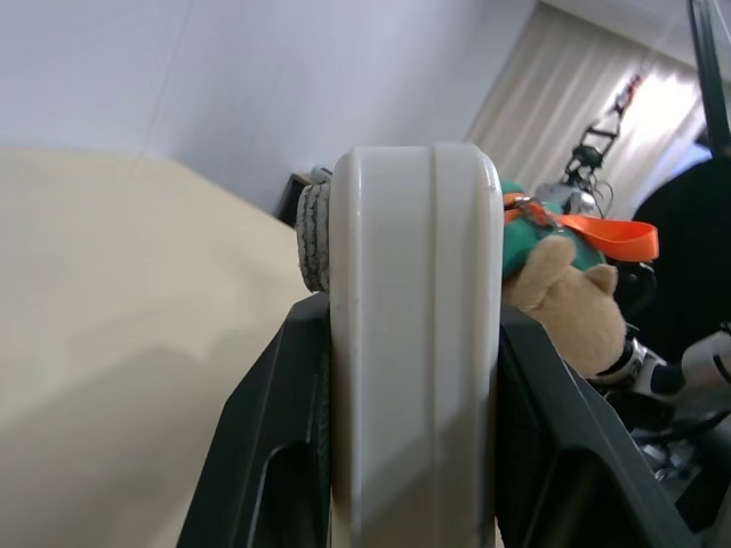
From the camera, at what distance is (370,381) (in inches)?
2.67

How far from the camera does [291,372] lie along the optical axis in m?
0.06

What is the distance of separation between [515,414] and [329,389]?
0.090 ft

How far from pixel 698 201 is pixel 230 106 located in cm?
86.8

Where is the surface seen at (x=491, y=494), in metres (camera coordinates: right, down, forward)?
(0.019, 0.033, 0.068)

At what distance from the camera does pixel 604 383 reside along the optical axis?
1.315ft

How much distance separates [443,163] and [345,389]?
0.04m

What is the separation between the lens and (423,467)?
0.220ft

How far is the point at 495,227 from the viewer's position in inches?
2.77

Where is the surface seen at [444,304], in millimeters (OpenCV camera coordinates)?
(12, 4, 68)

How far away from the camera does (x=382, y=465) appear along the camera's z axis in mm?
67

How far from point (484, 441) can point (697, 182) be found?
0.94m

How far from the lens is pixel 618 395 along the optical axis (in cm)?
40.7

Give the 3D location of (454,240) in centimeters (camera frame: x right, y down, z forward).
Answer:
(1.4, -0.5, 7.0)

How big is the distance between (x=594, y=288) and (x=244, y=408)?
0.21m

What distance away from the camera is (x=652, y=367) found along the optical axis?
0.39 m

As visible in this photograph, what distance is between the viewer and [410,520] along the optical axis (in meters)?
0.07

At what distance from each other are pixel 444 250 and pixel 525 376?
0.02 m
